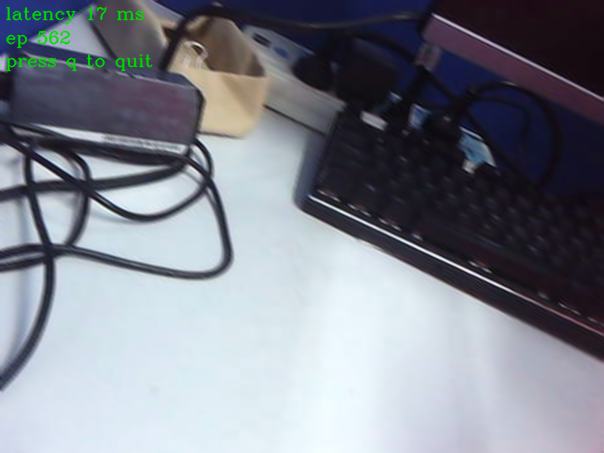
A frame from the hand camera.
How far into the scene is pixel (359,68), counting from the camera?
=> Roughly 497 mm.
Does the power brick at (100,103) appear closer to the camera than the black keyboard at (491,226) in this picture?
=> Yes.
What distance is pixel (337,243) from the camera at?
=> Roughly 400 mm.
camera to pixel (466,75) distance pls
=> Roughly 566 mm.
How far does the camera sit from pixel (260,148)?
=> Roughly 454 mm.
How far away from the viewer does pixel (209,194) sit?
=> Roughly 377 mm.
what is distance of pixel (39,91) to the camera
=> Roughly 318 mm.
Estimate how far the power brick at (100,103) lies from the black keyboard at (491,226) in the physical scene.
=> Roughly 289 mm.
